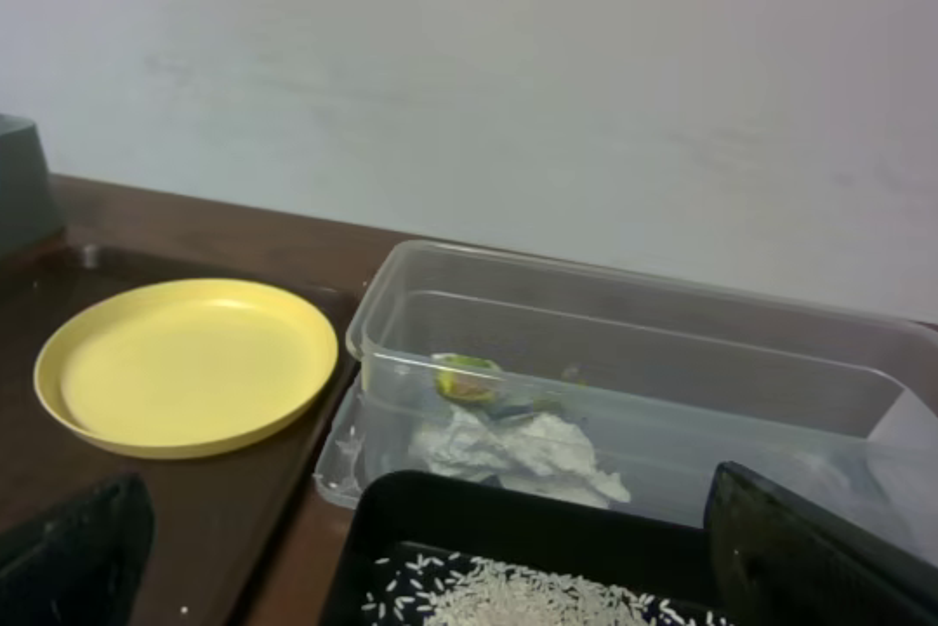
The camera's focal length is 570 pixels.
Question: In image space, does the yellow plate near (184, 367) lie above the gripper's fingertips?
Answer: yes

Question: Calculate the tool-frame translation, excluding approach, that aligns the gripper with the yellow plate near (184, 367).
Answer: left 15.8 centimetres, down 12.1 centimetres

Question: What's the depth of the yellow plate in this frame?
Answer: ~37.9 centimetres

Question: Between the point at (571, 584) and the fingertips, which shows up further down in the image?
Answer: the point at (571, 584)

